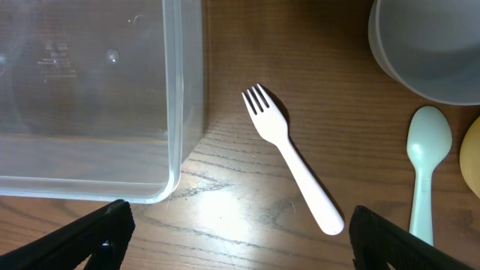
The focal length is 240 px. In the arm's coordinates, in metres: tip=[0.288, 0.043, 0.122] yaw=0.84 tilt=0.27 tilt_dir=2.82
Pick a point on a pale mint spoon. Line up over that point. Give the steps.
Pale mint spoon: pixel (429, 141)
Spot straight below the gripper: (254, 145)
Error right in the image ≈ 0.145 m
Error up in the image ≈ 0.010 m
Image right, in the arm's axes = (cos(yaw), sin(yaw)) = (cos(0.84), sin(0.84)) = (0.667, 0.745)
Image up, in the arm's axes = (-sin(yaw), cos(yaw)) = (-0.745, 0.667)
Move = error right × image right + error up × image up = 0.145 × (0.667, 0.745) + 0.010 × (-0.745, 0.667) = (0.089, 0.115) m
Target = tip + move = (0.288, 0.043) + (0.089, 0.115) = (0.377, 0.158) m
Distance to move = √(0.089² + 0.115²) = 0.145 m
Lined up before moving (within 0.02 m)? 0.145 ≥ 0.02, so no
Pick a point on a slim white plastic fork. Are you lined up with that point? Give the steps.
Slim white plastic fork: pixel (268, 120)
Spot straight below the gripper: (254, 145)
Error right in the image ≈ 0.012 m
Error up in the image ≈ 0.024 m
Image right, in the arm's axes = (cos(yaw), sin(yaw)) = (cos(0.84), sin(0.84)) = (0.667, 0.745)
Image up, in the arm's axes = (-sin(yaw), cos(yaw)) = (-0.745, 0.667)
Move = error right × image right + error up × image up = 0.012 × (0.667, 0.745) + 0.024 × (-0.745, 0.667) = (-0.010, 0.025) m
Target = tip + move = (0.288, 0.043) + (-0.010, 0.025) = (0.278, 0.068) m
Distance to move = √((-0.010)² + 0.025²) = 0.027 m
Lined up (within 0.02 m)? 0.027 ≥ 0.02, so no
